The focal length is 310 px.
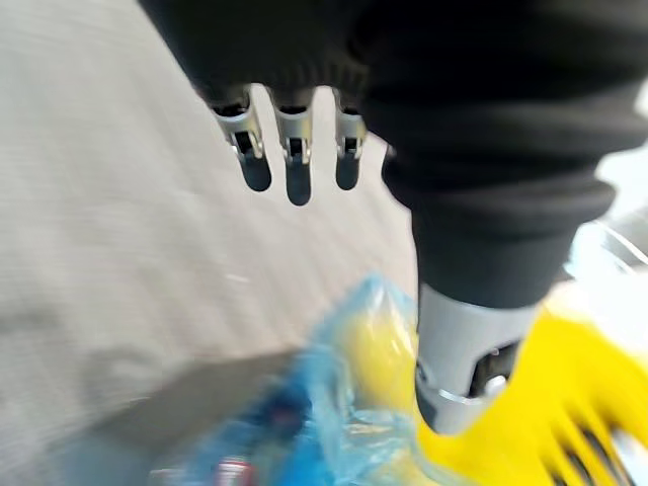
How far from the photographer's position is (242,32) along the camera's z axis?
0.065 m

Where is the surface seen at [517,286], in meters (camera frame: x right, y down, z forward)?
(0.041, 0.008, 0.068)

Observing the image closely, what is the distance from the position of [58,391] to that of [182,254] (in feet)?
0.799

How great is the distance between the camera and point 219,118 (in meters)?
0.135

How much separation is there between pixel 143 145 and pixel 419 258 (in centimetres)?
63.9

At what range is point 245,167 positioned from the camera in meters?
0.172

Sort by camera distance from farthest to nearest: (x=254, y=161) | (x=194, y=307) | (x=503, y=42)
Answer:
(x=194, y=307) > (x=254, y=161) > (x=503, y=42)

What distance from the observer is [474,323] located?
79 mm

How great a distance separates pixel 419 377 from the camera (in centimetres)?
11.0

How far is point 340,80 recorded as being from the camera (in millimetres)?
73

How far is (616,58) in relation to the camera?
39 millimetres

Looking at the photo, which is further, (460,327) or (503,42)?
(460,327)

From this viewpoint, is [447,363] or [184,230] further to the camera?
[184,230]

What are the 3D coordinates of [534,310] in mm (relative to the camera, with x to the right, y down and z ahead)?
(50, 15, 76)

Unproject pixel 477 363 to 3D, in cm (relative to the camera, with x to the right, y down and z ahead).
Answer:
(4.1, 3.2, 8.8)

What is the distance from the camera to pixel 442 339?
0.288ft

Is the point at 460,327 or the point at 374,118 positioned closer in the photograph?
the point at 374,118

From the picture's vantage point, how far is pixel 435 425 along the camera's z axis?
0.378ft

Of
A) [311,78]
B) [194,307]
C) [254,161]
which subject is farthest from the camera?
[194,307]

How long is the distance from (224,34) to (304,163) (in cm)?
13.2

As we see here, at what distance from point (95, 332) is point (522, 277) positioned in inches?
20.44

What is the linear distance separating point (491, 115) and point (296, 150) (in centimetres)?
14.7

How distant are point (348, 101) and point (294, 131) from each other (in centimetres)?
8.9
